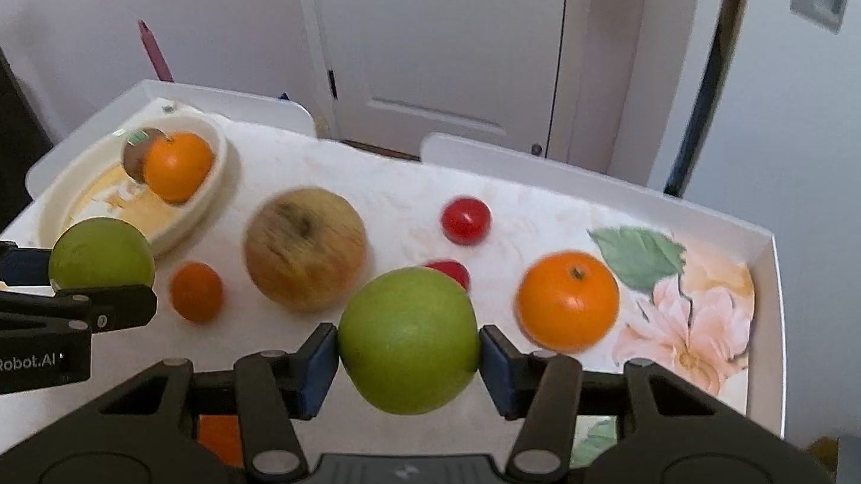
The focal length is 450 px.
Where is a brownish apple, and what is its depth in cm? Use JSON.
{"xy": [305, 255], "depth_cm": 22.8}
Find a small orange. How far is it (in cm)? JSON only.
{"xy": [195, 292], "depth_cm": 24.7}
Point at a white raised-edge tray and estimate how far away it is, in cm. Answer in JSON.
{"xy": [767, 243], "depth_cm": 22.9}
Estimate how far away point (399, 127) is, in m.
1.510
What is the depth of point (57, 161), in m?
0.375
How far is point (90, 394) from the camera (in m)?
0.222
